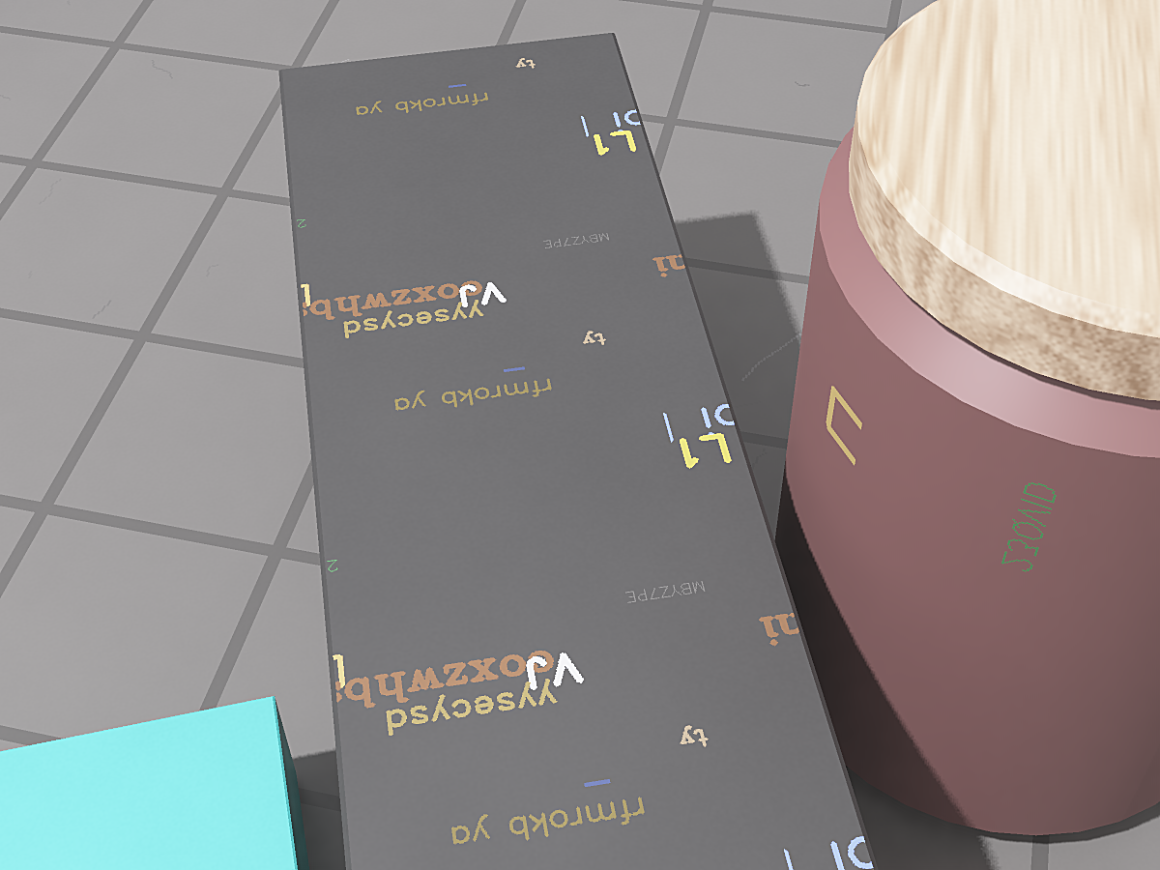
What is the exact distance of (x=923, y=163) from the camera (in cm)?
22.0

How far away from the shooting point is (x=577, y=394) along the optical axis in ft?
0.892

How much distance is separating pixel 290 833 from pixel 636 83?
0.805 feet

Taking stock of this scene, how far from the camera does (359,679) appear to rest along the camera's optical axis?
0.773ft

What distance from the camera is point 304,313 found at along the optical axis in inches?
11.22

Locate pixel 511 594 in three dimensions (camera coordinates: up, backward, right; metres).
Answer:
(-0.024, -0.245, -0.010)

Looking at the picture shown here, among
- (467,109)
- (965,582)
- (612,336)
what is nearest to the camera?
(965,582)

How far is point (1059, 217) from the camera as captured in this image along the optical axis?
0.698ft

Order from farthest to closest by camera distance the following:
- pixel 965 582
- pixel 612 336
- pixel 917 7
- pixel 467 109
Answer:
1. pixel 917 7
2. pixel 467 109
3. pixel 612 336
4. pixel 965 582

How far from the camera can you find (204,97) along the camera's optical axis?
1.445 ft

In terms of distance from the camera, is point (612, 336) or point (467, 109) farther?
point (467, 109)

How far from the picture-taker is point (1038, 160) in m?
0.220

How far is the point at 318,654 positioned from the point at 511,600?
0.297ft

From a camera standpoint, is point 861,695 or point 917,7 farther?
point 917,7

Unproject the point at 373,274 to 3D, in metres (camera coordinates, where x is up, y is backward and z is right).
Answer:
(0.029, -0.291, -0.037)

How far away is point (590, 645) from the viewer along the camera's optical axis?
23.9cm

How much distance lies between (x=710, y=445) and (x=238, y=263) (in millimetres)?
174

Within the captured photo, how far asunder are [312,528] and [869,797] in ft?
0.414

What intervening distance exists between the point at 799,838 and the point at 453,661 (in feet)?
0.182

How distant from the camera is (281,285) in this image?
0.392 metres

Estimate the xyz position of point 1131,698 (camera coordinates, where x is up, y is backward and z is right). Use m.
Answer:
(-0.041, -0.256, 0.086)

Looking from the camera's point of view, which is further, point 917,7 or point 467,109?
point 917,7

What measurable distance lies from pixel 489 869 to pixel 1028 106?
0.128 m
